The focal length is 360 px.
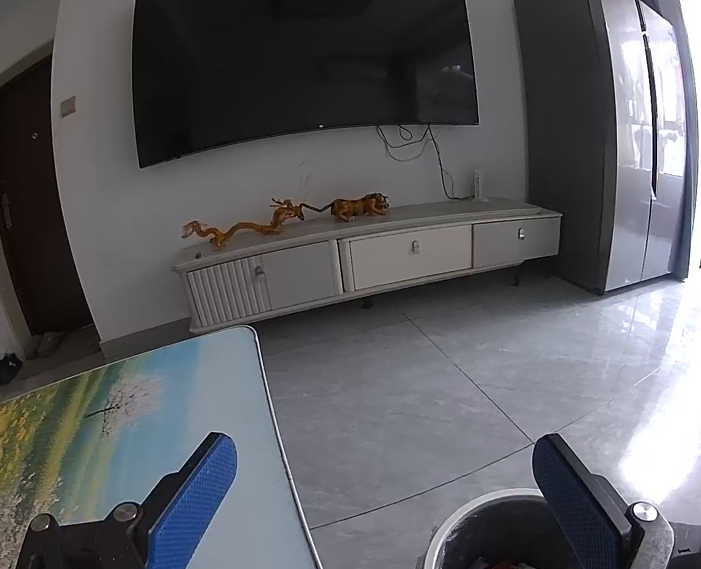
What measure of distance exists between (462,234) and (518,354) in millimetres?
614

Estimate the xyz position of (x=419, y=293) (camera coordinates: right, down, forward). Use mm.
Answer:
(341, 43, 1738)

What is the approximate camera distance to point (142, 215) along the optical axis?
1.382 m

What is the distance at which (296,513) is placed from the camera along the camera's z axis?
21.7 centimetres

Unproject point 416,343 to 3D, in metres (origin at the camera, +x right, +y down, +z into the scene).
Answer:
(0.247, 0.221, 1.299)

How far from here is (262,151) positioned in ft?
4.755

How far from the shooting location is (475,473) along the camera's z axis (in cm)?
71.4

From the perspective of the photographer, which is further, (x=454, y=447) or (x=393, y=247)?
(x=393, y=247)

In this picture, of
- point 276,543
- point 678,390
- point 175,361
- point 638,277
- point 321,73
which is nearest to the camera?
point 276,543

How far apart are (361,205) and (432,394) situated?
34.25 inches

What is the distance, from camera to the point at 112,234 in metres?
1.363

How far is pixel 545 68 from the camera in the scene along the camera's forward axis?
4.833ft

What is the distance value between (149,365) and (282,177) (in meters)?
1.217

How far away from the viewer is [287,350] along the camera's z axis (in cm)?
136.7

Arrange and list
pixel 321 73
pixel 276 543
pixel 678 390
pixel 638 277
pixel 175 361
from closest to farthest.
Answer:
pixel 276 543
pixel 175 361
pixel 678 390
pixel 321 73
pixel 638 277

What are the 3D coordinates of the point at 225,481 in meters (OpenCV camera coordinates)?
(-0.042, 0.061, 0.096)

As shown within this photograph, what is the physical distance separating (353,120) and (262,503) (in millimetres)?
1536

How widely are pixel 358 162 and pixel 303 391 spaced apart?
41.44 inches

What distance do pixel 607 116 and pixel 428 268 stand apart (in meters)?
1.169

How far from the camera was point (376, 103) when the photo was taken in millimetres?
1466

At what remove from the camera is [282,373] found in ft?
3.993

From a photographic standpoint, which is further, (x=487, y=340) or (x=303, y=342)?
(x=303, y=342)

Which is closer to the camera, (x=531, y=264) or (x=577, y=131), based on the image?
(x=577, y=131)
